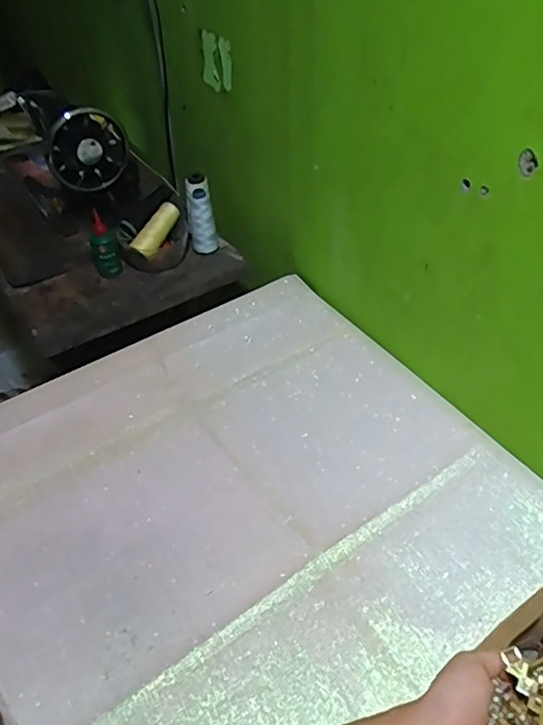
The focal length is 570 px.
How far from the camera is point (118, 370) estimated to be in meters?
0.827

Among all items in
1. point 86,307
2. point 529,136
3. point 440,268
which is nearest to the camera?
point 529,136

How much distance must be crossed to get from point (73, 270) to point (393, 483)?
666 mm

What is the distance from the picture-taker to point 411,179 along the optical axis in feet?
2.173

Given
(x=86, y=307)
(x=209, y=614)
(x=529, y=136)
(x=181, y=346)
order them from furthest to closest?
(x=86, y=307)
(x=181, y=346)
(x=209, y=614)
(x=529, y=136)

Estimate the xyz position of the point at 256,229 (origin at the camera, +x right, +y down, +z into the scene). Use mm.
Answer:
(-27, -240, 1023)

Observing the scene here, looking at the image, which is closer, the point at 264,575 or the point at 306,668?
the point at 306,668

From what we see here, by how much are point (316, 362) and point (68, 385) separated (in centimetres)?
35.7

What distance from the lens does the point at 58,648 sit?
0.553 metres

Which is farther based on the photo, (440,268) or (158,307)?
(158,307)

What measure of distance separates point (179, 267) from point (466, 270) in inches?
21.40

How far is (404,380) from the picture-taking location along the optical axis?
798 millimetres

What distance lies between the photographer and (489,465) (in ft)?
2.272

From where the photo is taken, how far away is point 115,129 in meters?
0.997

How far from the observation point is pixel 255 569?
60.3 cm

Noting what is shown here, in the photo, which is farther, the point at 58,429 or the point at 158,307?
the point at 158,307

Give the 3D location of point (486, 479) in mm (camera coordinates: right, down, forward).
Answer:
(258, 140, 677)

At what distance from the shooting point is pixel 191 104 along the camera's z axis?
1.135 m

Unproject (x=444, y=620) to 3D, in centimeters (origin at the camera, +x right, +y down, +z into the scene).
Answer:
(17.2, 25.7, 56.4)

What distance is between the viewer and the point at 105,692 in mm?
528

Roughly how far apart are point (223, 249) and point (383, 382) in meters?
0.427

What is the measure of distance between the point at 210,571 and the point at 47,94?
1022 mm

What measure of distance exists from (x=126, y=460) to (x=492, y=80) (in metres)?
0.582
